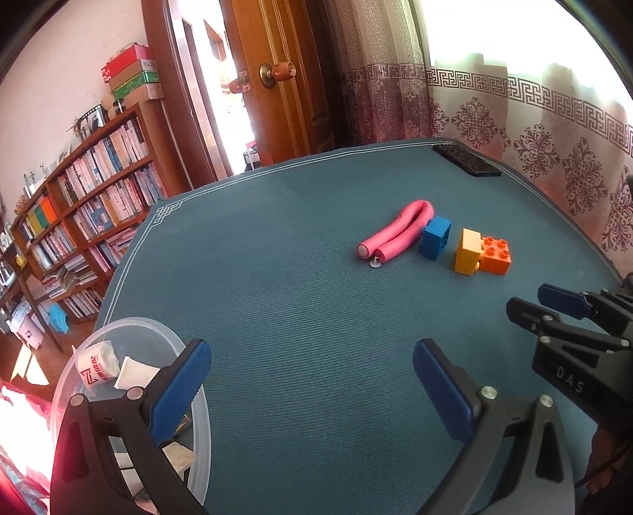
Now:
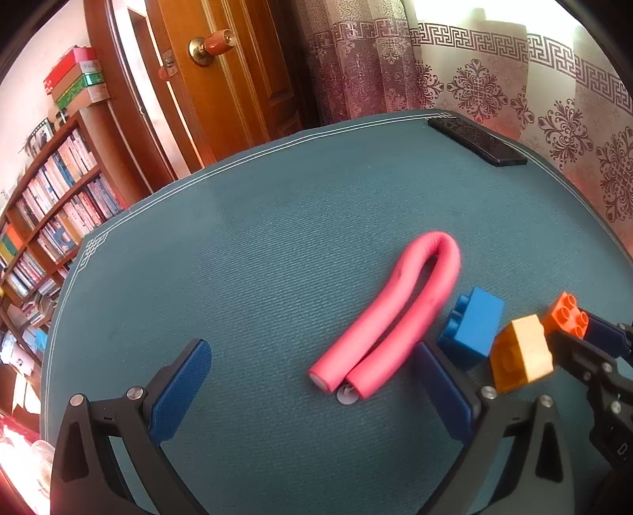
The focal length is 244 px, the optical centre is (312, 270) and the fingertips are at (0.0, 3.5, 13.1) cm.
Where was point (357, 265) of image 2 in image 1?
[380, 216]
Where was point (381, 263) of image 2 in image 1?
[392, 215]
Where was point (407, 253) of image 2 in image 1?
[405, 208]
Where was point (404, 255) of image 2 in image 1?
[404, 209]
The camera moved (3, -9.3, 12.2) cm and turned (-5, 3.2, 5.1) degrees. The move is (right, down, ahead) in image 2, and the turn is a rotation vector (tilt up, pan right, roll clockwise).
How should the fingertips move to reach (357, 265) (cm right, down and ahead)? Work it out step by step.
Match in image 1: (380, 216)
Lens distortion: small
With the camera's turn undone = (380, 216) rotated by (5, -3.2, -5.1) degrees = (361, 189)
Parallax in y = 189 - 265 = -76 px
Pixels from centre = 189 - 270 = -81 px
Depth = (focal length * move down - pixels from centre * move ahead) / parallax = (244 * (-9.3) - (-81) * 12.2) / (-76) = (-2269.2 - (-988.2)) / (-76) = -1281 / (-76) = 16.9 cm
Right of the camera = (x - centre x) * depth / focal length = (357 - 312) * 16.9 / 244 = 3.1 cm
Down from the camera = (y - centre y) * depth / focal length = (265 - 270) * 16.9 / 244 = -0.3 cm
Offset = (right, down, depth) - fingertips = (3.1, -0.3, 16.9) - (0.0, 3.5, 13.1) = (3.1, -3.8, 3.8) cm
If I closed now, would that point be between the fingertips? no
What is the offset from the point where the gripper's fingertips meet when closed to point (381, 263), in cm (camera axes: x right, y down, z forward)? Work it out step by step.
Match in image 1: (392, 215)
Lens distortion: too large to triangulate
Depth by eye: about 15.7 cm
Right of the camera: about 4.6 cm
Down from the camera: about -0.5 cm
Offset = (right, down, depth) - fingertips = (4.6, -0.5, 15.7) - (0.0, 3.5, 13.1) = (4.6, -4.0, 2.6) cm
If I closed now, would that point be between the fingertips? no
